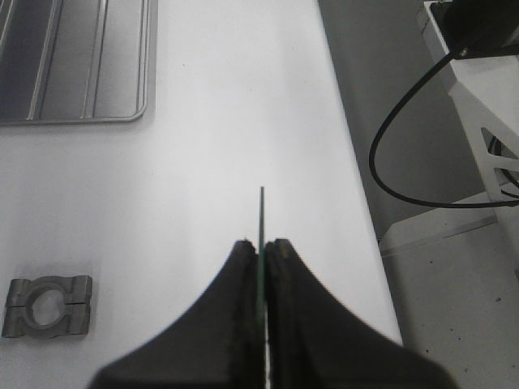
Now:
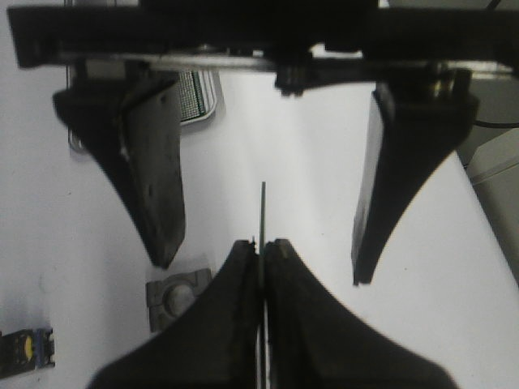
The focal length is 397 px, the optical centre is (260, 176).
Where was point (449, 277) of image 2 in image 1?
hidden
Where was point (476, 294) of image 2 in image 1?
hidden
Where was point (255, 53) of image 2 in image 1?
moved
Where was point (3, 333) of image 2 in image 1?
out of view
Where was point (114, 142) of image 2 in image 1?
moved
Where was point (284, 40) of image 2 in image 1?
moved
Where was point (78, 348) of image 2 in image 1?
out of view
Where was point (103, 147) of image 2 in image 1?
moved
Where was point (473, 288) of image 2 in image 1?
hidden
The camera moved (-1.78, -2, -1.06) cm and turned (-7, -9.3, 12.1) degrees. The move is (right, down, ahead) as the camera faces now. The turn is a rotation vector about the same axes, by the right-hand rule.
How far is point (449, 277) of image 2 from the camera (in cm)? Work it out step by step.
Match in image 1: hidden, so can't triangulate
Estimated depth ≈ 29.2 cm
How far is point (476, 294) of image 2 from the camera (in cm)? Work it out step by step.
Match in image 1: hidden, so can't triangulate
Estimated depth ≈ 28.5 cm
